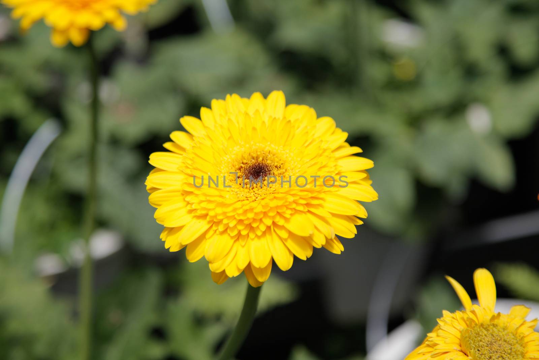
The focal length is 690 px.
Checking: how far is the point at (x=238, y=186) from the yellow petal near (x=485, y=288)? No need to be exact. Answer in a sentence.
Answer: The 3D distance between the point at (x=238, y=186) and the yellow petal near (x=485, y=288) comes to 0.11 m.
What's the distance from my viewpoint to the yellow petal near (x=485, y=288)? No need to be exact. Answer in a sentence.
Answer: The distance from the camera to the yellow petal near (x=485, y=288) comes out to 0.28 m.
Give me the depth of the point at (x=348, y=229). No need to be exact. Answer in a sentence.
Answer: Measured from the camera, the point at (x=348, y=229) is 0.29 m away.
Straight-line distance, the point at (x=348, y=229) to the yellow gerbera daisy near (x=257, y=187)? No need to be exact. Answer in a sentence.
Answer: The distance separating the point at (x=348, y=229) and the yellow gerbera daisy near (x=257, y=187) is roughly 0.05 m.
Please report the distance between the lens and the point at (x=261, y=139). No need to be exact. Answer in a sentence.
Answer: From the lens, the point at (x=261, y=139) is about 0.32 m away.
